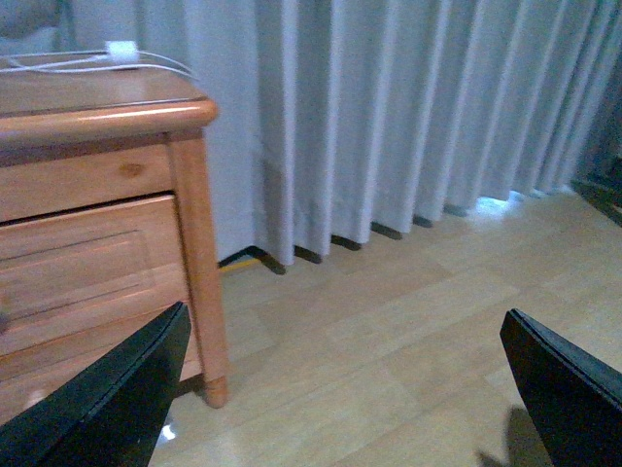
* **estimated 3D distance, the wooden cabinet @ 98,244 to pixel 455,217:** 110.6 centimeters.
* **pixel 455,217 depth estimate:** 126.2 centimeters.
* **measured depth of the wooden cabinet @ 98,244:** 40.5 centimeters.
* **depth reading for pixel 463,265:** 102.9 centimeters.
